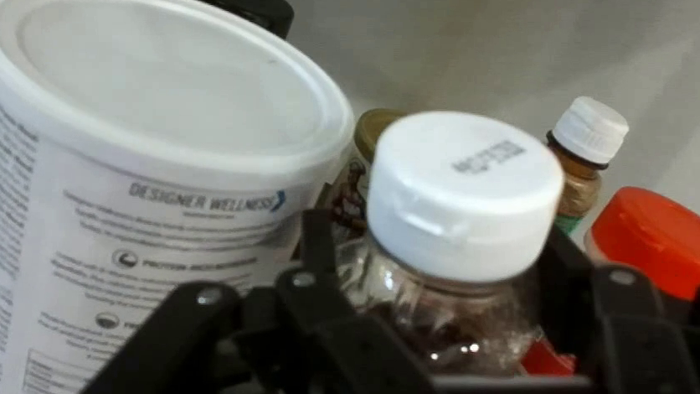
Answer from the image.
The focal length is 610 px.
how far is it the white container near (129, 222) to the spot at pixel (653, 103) Between the white container near (129, 222) and the spot at pixel (653, 103), the distance is 43.3 cm.
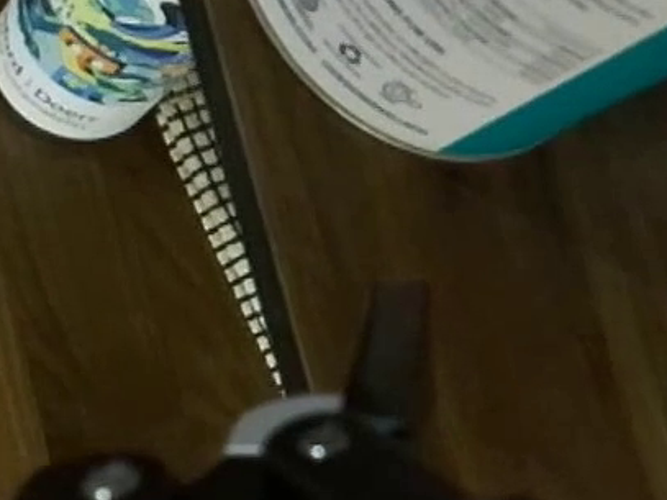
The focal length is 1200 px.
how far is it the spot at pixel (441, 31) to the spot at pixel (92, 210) Between the spot at pixel (441, 31) and the spot at pixel (92, 210), the distance is 41.0 cm.
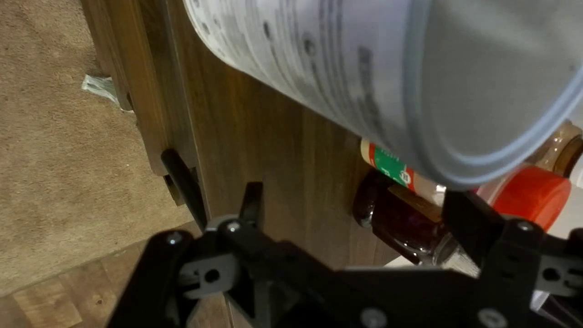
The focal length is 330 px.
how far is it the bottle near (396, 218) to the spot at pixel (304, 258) Between the bottle near (396, 218) and the spot at pixel (304, 258), the distance is 19.8 cm.
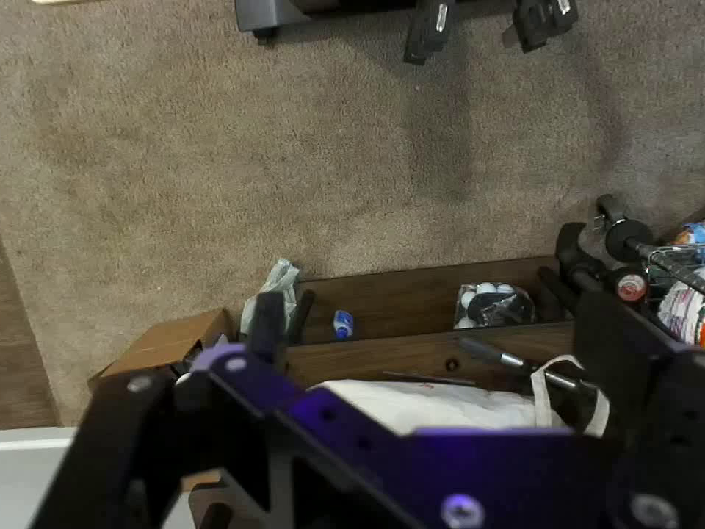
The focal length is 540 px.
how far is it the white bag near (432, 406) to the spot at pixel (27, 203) Between the white bag near (432, 406) and the spot at pixel (27, 203), the distance is 115.0 cm.
